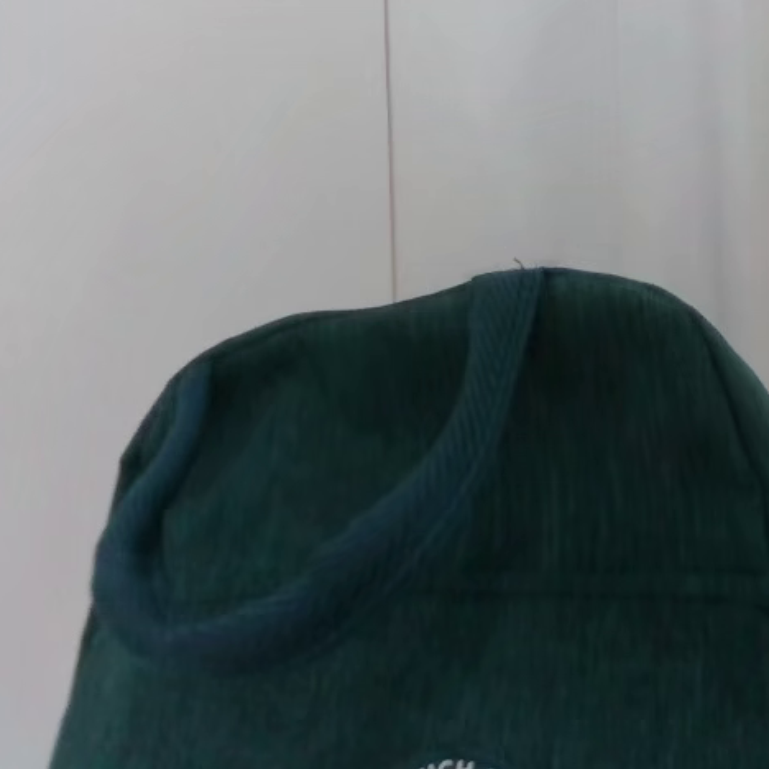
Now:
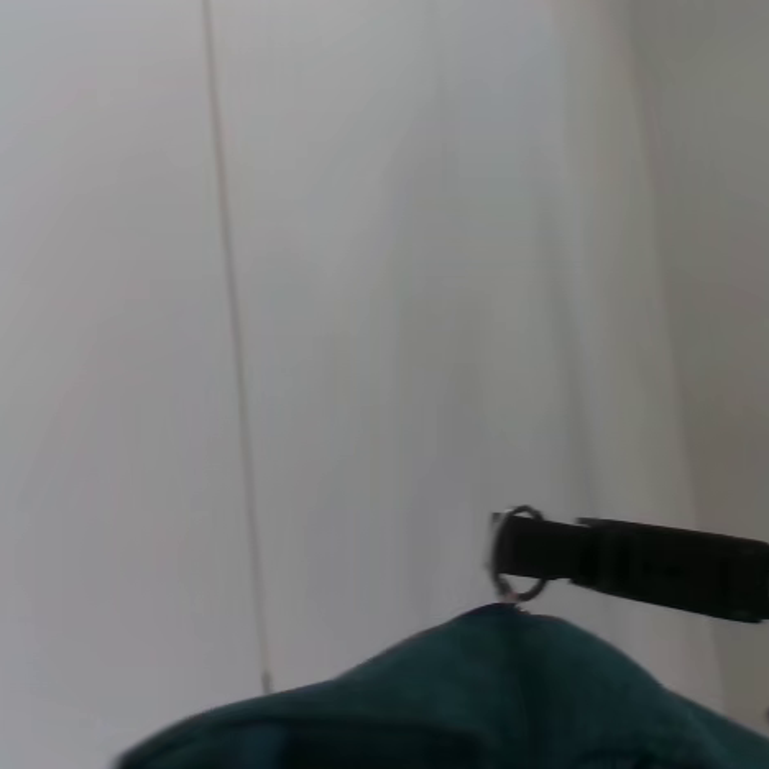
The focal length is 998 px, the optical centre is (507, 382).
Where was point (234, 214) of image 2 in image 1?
[407, 23]
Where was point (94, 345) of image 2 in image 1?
[277, 139]
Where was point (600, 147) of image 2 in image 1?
out of view
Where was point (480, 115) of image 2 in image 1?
out of view
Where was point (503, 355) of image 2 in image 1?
[660, 194]
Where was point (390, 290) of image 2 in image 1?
[552, 115]
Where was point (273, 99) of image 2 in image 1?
out of view
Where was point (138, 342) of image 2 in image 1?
[316, 140]
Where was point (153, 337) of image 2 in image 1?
[329, 137]
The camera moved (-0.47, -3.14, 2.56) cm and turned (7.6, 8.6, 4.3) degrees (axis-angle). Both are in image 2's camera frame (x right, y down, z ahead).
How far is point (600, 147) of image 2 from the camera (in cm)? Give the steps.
Match in image 1: out of view, so can't triangulate
Estimated depth: about 140.4 cm
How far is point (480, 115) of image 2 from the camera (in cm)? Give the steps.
Match in image 1: out of view, so can't triangulate
Estimated depth: about 105.3 cm
